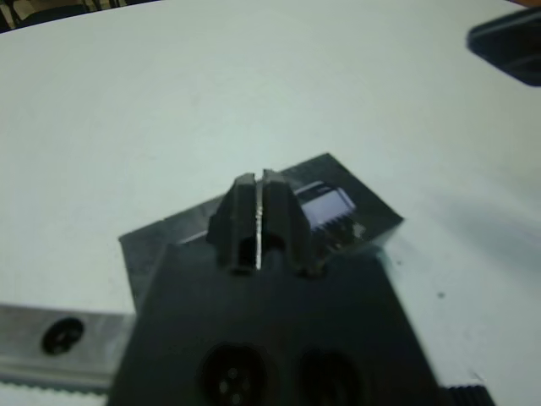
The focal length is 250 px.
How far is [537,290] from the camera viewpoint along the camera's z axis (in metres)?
0.109

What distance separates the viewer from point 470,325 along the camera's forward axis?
0.103 metres

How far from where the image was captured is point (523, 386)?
8.8 centimetres

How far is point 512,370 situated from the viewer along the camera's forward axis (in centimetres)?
9.2

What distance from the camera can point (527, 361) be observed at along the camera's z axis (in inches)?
3.67
